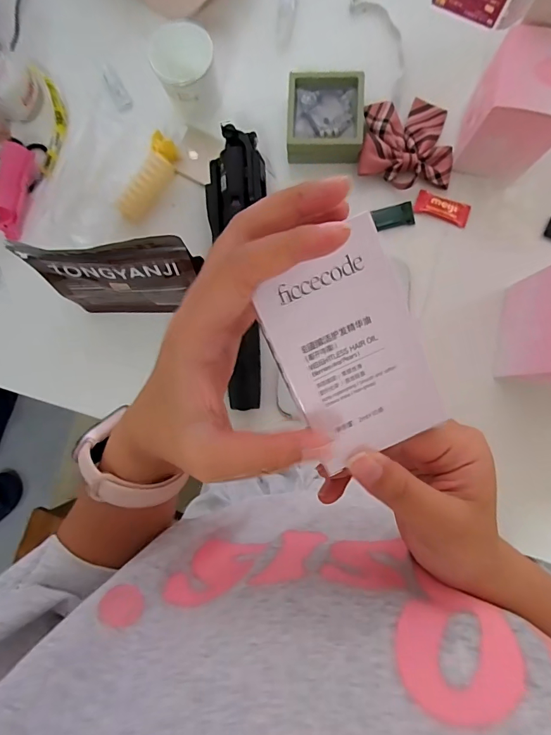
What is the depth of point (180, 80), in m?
0.455
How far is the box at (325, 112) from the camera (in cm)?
50.4
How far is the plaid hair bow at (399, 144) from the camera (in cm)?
50.3
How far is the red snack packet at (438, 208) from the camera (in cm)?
50.6
